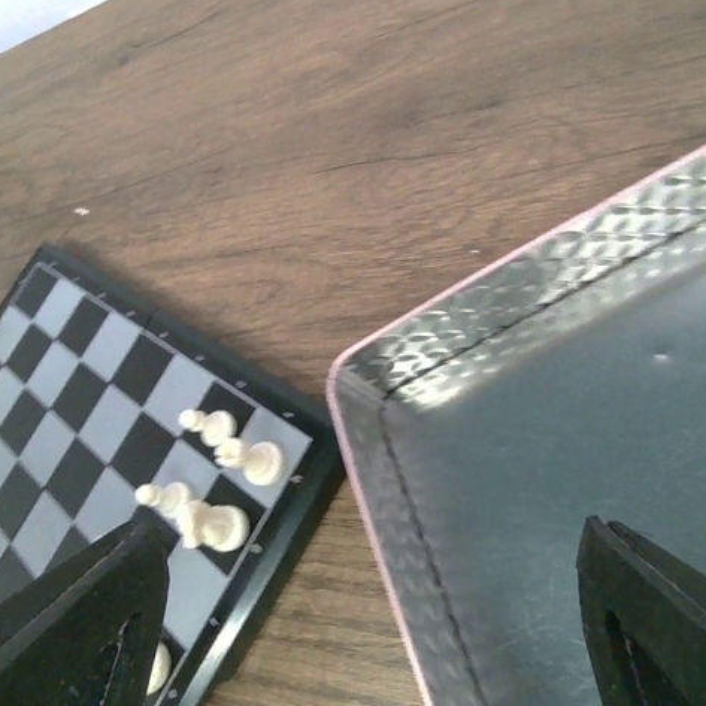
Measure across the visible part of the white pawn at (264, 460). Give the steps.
Actual span ≈ 1.7 cm
Edge pixels: (264, 442), (264, 485)
Span in the image = 485 − 442 = 43 px
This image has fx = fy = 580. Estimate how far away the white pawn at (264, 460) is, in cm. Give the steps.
Distance = focal length × actual span ÷ span in the image = 580 × 1.7 ÷ 43 = 22.9 cm
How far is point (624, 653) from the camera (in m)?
0.08
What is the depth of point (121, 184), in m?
0.40
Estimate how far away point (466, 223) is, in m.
0.26
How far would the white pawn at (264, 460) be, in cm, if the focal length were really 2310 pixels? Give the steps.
Distance = focal length × actual span ÷ span in the image = 2310 × 1.7 ÷ 43 = 91.3 cm
